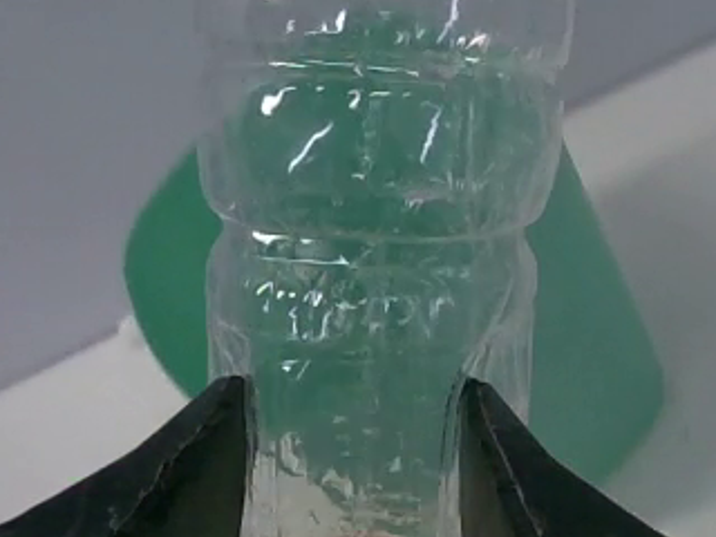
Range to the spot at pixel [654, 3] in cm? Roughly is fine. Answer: That's 63 centimeters.
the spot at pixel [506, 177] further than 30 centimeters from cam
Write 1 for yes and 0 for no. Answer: 0
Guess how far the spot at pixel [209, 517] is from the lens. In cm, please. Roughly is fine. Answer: Somewhere near 11 centimeters.
